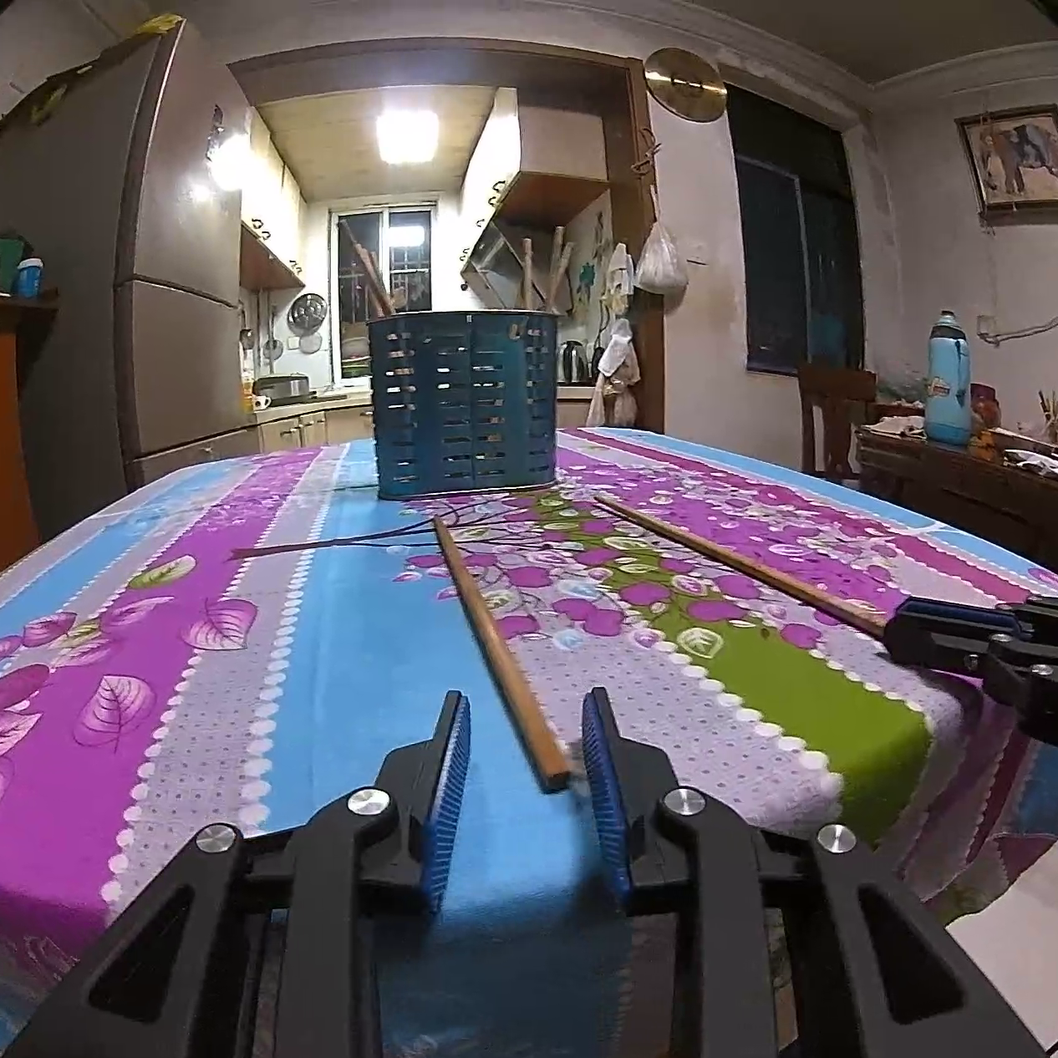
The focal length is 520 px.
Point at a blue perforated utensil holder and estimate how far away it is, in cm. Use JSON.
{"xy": [462, 386], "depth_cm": 35.9}
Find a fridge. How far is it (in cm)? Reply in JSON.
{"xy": [132, 383], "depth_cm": 69.2}
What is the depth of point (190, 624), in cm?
19.0
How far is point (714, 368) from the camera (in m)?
1.617
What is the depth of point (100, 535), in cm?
33.9
